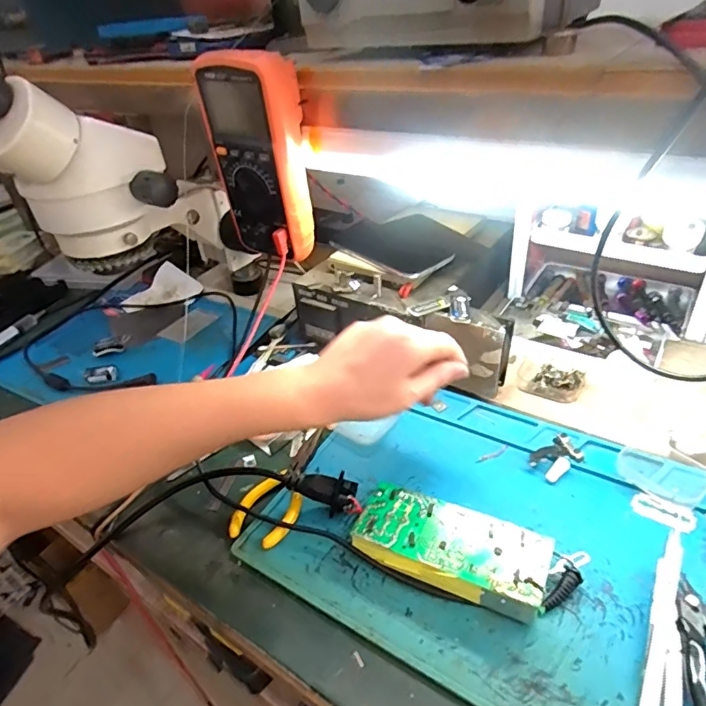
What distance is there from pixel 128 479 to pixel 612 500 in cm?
36.5

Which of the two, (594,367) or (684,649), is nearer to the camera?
(684,649)

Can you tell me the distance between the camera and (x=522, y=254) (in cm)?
61.0

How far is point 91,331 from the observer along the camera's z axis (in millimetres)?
675

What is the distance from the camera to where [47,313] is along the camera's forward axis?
2.344 feet

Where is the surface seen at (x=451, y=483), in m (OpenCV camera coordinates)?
(0.085, 0.112, 0.429)

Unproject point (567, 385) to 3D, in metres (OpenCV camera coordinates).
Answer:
(0.216, 0.032, 0.501)

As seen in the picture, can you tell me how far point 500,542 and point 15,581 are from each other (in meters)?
1.267

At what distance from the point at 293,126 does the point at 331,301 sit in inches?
7.20

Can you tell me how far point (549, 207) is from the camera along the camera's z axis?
1.885ft

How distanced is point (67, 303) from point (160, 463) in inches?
19.99

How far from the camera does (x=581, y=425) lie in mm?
477

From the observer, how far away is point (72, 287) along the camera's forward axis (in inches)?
30.32

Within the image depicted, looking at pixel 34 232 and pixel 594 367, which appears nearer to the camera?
pixel 594 367

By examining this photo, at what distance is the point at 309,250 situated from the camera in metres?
0.504

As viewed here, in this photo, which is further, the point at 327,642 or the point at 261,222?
the point at 261,222

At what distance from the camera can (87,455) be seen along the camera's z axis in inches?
12.44

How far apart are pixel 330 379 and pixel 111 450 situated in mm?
153

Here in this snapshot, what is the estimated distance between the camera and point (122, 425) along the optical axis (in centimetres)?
32.2

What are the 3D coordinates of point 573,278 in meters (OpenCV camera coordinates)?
(0.293, -0.098, 0.661)

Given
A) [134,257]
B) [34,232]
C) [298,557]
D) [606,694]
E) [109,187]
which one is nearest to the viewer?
[606,694]

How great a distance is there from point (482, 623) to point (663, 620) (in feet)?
0.367

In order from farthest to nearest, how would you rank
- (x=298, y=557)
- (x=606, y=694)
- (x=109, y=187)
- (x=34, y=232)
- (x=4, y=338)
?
(x=34, y=232) > (x=4, y=338) > (x=109, y=187) > (x=298, y=557) > (x=606, y=694)
